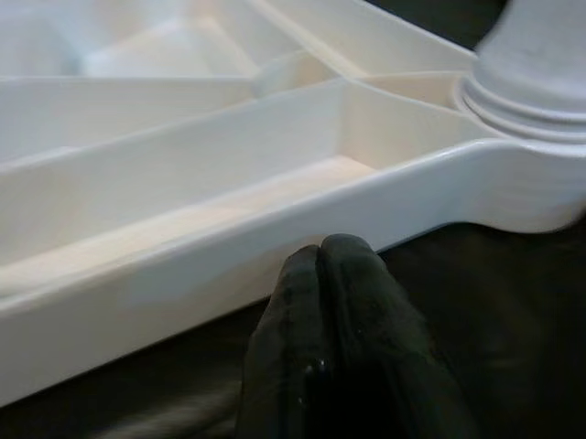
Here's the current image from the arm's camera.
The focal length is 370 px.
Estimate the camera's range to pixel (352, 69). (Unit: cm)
Around 19.0 cm.
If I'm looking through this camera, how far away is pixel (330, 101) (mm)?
It's roughly 141 mm from the lens.
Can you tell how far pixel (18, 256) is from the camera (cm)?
Close to 12.0 cm.
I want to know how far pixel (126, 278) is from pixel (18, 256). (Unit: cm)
The distance is about 6.9 cm.
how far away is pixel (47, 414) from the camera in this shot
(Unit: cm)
Looks like 8.8 cm.
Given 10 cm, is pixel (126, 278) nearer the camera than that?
yep
